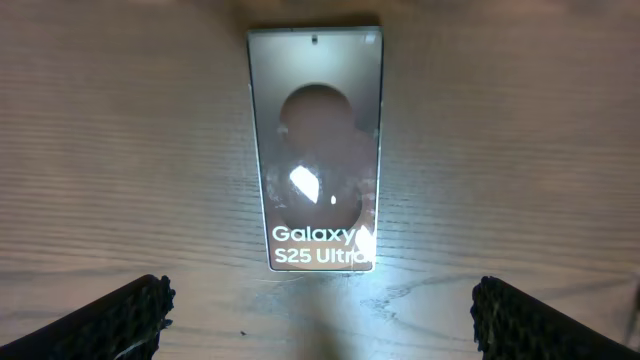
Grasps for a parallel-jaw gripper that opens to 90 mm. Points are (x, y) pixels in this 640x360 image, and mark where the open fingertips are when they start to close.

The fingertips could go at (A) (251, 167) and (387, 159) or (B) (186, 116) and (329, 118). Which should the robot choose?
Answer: A

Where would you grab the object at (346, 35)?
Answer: [[251, 163], [387, 160]]

